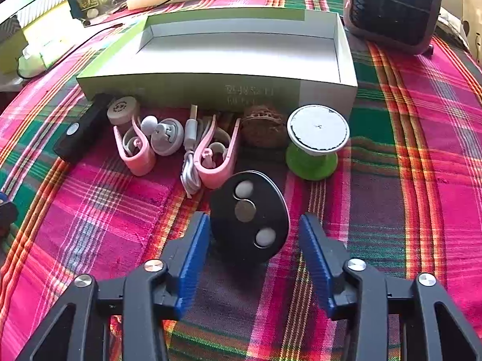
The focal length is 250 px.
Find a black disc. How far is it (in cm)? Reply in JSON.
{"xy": [250, 224], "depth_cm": 11.1}
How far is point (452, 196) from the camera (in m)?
0.13
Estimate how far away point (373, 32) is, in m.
0.24
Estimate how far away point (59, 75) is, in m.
0.28
